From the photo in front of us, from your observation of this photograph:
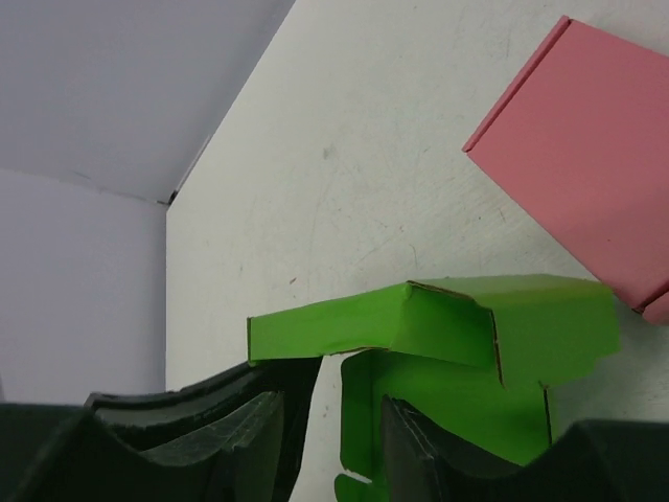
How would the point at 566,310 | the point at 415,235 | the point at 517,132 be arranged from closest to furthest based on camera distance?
the point at 566,310, the point at 517,132, the point at 415,235

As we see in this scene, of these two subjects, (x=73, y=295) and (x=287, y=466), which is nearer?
(x=287, y=466)

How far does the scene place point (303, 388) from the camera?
0.229 metres

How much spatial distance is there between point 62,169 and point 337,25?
1.925ft

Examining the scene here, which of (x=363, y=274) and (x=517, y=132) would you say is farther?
(x=363, y=274)

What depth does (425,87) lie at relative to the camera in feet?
1.009

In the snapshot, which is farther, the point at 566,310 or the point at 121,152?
the point at 121,152

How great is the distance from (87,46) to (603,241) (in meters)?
0.645

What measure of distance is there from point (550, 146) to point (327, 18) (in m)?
0.346

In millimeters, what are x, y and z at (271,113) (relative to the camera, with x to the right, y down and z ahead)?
(-79, -175, 527)

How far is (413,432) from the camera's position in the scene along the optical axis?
0.312 ft

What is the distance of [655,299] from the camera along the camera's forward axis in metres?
0.153

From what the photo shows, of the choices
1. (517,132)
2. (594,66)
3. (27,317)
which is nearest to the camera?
(594,66)

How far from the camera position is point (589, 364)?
5.62 inches

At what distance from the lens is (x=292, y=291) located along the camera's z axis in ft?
1.347

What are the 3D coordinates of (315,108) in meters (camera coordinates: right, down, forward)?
(-0.018, -0.151, 0.439)

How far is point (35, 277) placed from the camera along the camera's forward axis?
2.185 feet

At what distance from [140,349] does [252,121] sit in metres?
0.438

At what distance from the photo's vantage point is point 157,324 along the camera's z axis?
0.748m

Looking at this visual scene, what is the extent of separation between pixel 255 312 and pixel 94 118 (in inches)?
17.75

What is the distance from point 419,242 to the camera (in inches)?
11.25

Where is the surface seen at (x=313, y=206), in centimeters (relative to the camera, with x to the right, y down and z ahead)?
(-1.9, -4.2, 40.6)

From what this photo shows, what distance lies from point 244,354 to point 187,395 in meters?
0.265
